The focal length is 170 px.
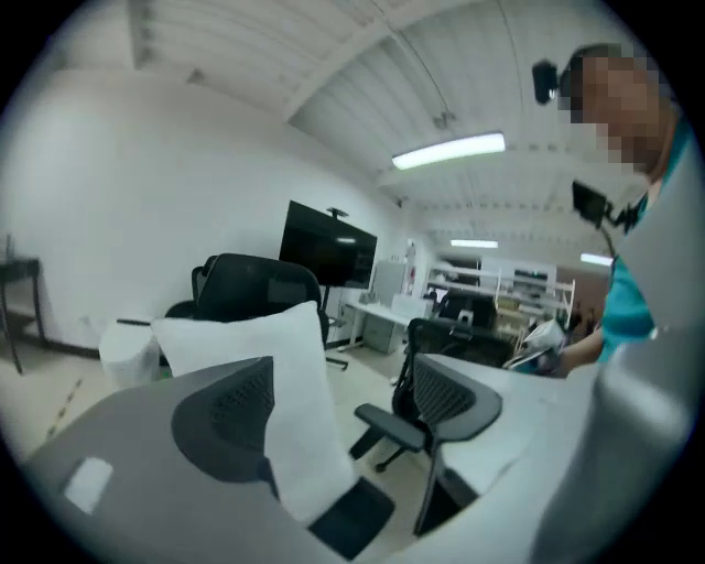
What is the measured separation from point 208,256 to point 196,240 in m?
0.169

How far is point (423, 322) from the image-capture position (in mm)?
762

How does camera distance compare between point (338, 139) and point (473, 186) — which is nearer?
point (338, 139)

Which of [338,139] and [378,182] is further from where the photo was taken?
[378,182]

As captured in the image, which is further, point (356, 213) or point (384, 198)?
point (384, 198)

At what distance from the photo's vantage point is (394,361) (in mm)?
2239

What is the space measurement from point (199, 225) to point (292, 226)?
81.9 cm

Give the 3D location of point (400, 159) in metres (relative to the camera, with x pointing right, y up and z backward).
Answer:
(0.529, 1.287, -1.509)

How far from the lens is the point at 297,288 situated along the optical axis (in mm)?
511

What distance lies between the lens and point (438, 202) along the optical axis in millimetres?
2825

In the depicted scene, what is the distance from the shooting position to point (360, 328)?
261.4 cm

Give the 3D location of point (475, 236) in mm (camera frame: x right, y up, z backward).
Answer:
(3245, 1138, -3682)

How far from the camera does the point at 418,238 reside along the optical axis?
3473 mm

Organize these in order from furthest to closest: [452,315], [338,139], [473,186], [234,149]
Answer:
[473,186]
[338,139]
[234,149]
[452,315]

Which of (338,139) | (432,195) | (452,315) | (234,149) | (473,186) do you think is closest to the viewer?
(452,315)

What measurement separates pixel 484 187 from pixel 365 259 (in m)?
2.235

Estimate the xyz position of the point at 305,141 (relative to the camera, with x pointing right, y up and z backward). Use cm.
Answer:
(-53.6, 165.4, -161.7)

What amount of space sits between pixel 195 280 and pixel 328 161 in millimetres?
1986

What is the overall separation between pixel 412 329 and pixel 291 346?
2.162ft

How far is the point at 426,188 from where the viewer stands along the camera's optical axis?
8.233ft

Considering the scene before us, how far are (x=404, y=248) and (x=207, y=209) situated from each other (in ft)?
9.569

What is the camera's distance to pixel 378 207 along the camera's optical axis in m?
2.649

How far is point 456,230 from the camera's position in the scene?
3732mm
